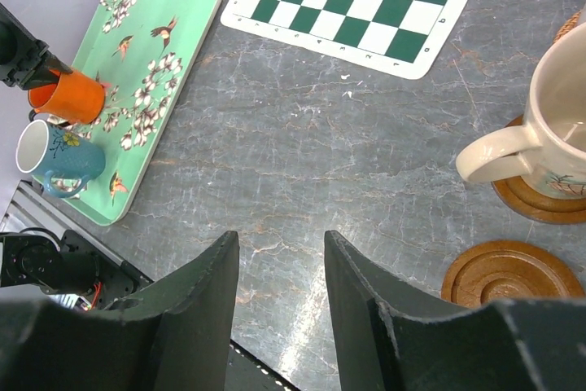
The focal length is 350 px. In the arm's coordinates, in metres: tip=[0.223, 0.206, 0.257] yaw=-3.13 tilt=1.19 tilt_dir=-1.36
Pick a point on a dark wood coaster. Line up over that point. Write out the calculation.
Dark wood coaster: at (560, 208)
Where the gripper would land: (389, 267)
Offset right in the picture ≈ 0.152 m
Offset up in the picture ≈ 0.045 m
Picture right, in the arm's axes = (cos(yaw), sin(yaw)) = (cos(-3.13), sin(-3.13)) = (-1.000, -0.012)
Picture up, in the arm's axes = (-sin(yaw), cos(yaw)) = (0.012, -1.000)
Move = offset right · picture right + offset up · picture up = 0.152 · (-1.000, -0.012) + 0.045 · (0.012, -1.000) = (-0.151, -0.047) m
Target = tip + move = (0.223, 0.206) + (-0.151, -0.047) = (0.072, 0.159) m
Length of the move = √((-0.151)² + (-0.047)²) = 0.158 m
Lined up before the move (within 0.02 m)? 0.158 ≥ 0.02, so no
